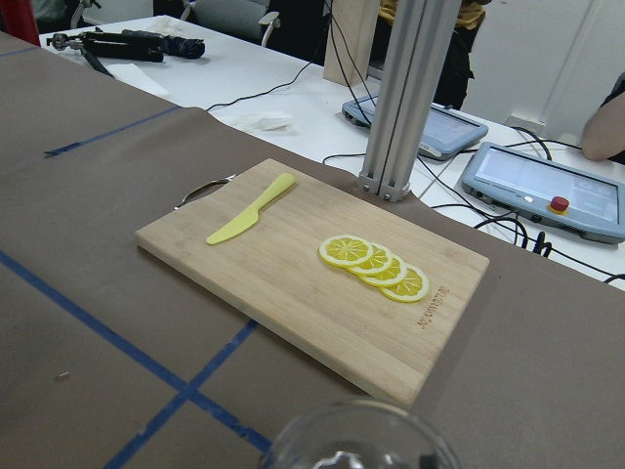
The point at x=113, y=397 or the point at x=587, y=133, which one's closer? Use a full sentence.
For the point at x=587, y=133 versus the point at x=113, y=397, closer to the camera is the point at x=113, y=397.
The point at x=504, y=405 or the point at x=204, y=76, which one's closer? Use a full sentence.
For the point at x=204, y=76 versus the point at x=504, y=405, closer to the camera is the point at x=504, y=405.
How far is the point at x=528, y=365 located from the point at x=113, y=397 (centimetres)? Use a full sentence.
The point at x=528, y=365 and the point at x=113, y=397 are 37.3 cm apart.
